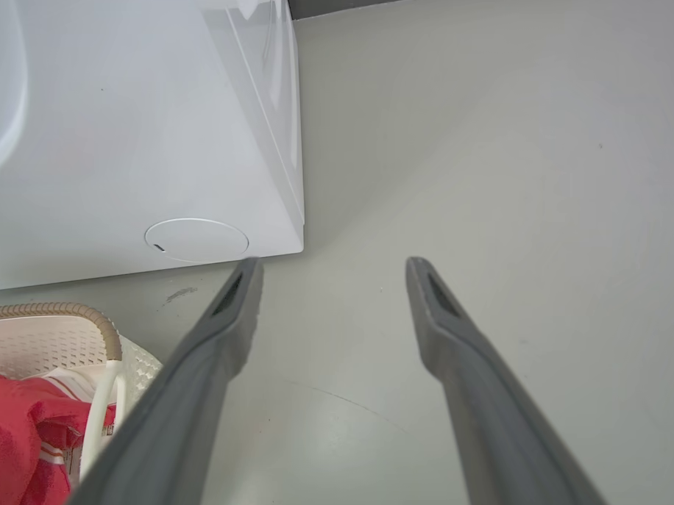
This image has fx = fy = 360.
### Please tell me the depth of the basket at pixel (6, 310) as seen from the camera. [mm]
roughly 328 mm

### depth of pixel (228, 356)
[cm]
roughly 8.1 cm

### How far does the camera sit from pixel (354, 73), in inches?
roughly 25.7 in

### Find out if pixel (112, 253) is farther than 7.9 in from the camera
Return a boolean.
true

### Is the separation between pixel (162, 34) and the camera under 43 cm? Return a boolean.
true

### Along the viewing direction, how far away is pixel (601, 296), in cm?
roughly 42.3 cm

